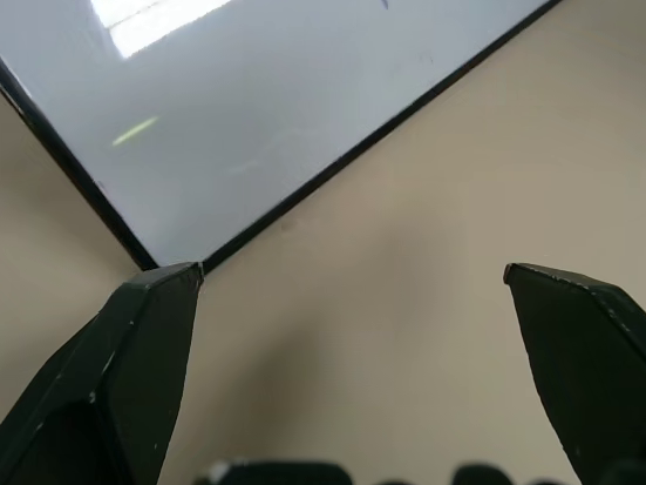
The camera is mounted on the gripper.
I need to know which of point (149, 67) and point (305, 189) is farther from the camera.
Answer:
point (305, 189)
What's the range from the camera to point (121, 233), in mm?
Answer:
134
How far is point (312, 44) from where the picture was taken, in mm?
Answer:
161
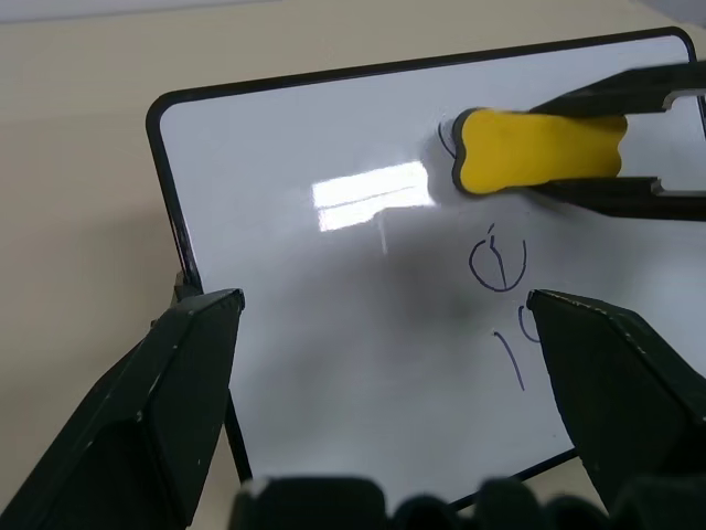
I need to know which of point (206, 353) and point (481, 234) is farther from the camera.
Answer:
point (481, 234)
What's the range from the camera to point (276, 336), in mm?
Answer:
171
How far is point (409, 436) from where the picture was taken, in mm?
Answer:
186
